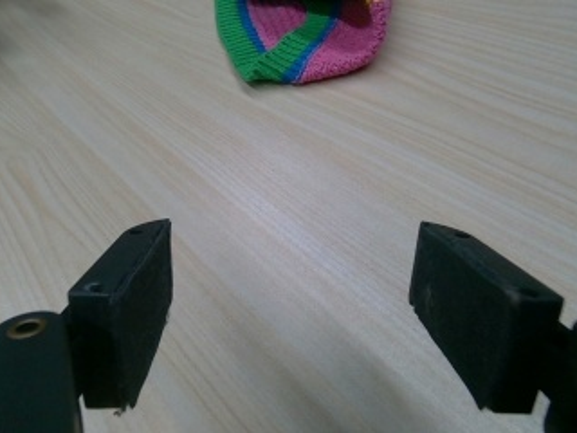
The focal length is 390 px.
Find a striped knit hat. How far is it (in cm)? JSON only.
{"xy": [294, 40], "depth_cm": 22.7}
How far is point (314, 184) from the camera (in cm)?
17.2
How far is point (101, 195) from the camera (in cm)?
18.8
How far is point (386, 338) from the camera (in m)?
0.128
